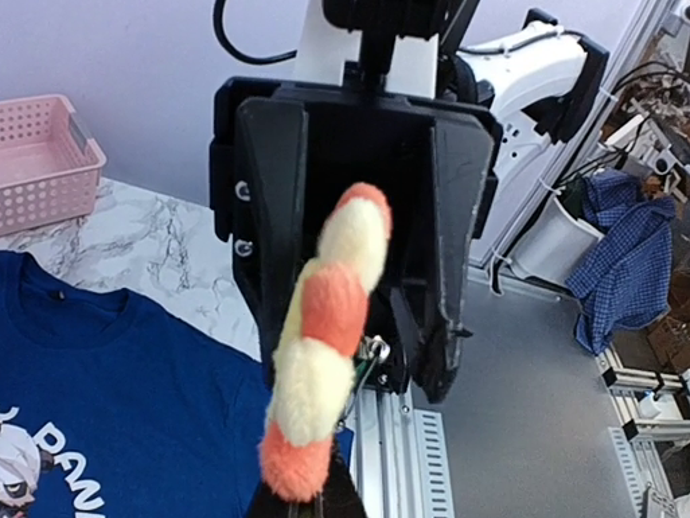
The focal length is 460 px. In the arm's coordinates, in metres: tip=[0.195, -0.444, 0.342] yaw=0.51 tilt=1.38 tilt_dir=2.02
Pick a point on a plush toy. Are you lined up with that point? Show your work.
Plush toy: at (327, 314)
Going straight down, the gripper lands: below the image
Offset right in the image ≈ -0.012 m
Offset up in the image ≈ 0.001 m
Image right, in the arm's axes = (cos(yaw), sin(yaw)) = (cos(0.51), sin(0.51)) = (0.873, 0.488)
Image up, in the arm's axes = (-sin(yaw), cos(yaw)) = (-0.488, 0.873)
Move = offset right * image right + offset up * image up = -0.012 * (0.873, 0.488) + 0.001 * (-0.488, 0.873) = (-0.011, -0.005) m
Target = tip + move = (0.195, -0.444) + (-0.011, -0.005) = (0.184, -0.449) m
Distance to move = sqrt((-0.011)^2 + (-0.005)^2) = 0.012 m
Lined up (within 0.02 m)? 0.012 < 0.02, so yes
